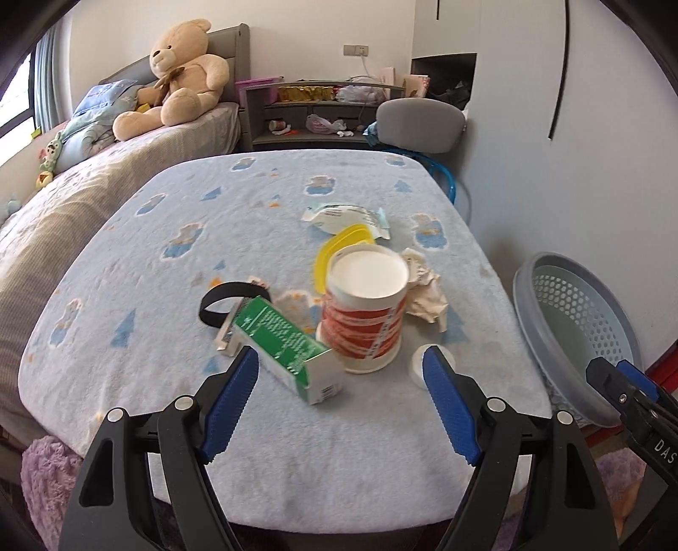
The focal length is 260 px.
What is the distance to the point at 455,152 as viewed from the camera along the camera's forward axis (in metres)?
0.95

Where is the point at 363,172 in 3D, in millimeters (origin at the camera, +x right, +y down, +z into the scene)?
(46, -232, 481)

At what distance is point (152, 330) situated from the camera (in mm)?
215

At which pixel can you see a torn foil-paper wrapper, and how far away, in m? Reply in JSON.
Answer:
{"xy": [345, 216], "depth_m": 0.307}

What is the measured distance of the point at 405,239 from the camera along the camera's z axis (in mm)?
327

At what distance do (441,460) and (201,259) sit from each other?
326 millimetres

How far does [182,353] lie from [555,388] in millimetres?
350

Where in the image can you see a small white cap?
(420, 362)

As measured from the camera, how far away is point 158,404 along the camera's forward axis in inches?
6.48

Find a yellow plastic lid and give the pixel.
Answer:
(337, 245)

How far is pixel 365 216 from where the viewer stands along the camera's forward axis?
0.31m

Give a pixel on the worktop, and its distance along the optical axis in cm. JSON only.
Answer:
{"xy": [140, 262], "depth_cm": 28.5}

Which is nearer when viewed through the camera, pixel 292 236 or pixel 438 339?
pixel 438 339

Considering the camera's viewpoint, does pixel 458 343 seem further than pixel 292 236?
No

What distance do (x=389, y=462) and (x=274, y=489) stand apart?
3.22 inches

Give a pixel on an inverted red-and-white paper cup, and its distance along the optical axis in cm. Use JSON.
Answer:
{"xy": [364, 314], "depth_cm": 15.9}

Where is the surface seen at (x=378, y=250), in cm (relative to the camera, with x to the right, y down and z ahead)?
(2.7, -2.8, 18.2)

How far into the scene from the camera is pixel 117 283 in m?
0.26

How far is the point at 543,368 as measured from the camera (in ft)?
0.60

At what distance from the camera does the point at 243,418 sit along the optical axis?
6.64 inches

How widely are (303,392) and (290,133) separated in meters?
1.44

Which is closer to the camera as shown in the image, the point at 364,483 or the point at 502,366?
the point at 364,483

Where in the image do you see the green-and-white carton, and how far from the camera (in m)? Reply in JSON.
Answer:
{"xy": [293, 352], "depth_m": 0.167}
